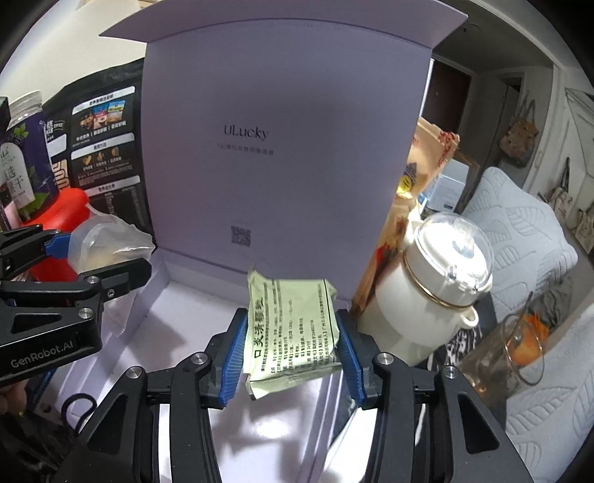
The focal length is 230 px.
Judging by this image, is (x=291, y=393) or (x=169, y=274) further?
(x=169, y=274)

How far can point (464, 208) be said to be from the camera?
557 millimetres

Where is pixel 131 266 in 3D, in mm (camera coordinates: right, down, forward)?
(-94, 7, 110)

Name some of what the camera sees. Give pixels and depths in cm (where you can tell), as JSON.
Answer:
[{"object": "open lilac box", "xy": [186, 327], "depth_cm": 22.6}, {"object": "white lidded jug", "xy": [438, 297], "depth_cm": 14.2}, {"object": "glass cup", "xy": [520, 345]}, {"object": "pale green printed packet", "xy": [293, 327], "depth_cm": 10.8}]

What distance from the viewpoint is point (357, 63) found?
9.8cm

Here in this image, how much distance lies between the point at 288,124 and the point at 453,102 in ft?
12.306

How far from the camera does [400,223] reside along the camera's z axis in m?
0.172

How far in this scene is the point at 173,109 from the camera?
0.139 m

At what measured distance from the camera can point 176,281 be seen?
0.262m

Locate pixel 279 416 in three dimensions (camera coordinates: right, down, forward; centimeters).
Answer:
(-1.2, 14.9, 17.1)

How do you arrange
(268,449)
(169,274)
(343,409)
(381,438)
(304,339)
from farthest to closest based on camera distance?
(169,274), (343,409), (268,449), (304,339), (381,438)

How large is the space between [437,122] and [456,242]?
3.657 m

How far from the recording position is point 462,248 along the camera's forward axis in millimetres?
136

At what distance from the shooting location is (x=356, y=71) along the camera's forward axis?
0.102m

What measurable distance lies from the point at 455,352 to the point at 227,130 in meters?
0.363

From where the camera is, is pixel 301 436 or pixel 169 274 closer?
pixel 301 436

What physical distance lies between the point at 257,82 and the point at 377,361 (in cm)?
16.9

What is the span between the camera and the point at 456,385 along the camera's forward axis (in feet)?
0.180
